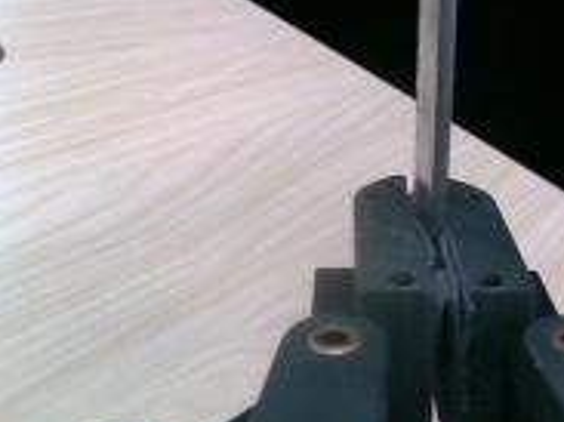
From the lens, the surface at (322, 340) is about 7.2 centimetres away.
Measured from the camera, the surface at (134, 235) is 31.2 centimetres away.
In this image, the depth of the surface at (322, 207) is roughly 36.3 centimetres.
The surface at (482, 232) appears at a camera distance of 9.1 centimetres.
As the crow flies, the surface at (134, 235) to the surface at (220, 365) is 7.9 centimetres.
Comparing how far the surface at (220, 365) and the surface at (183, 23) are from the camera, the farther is the surface at (183, 23).
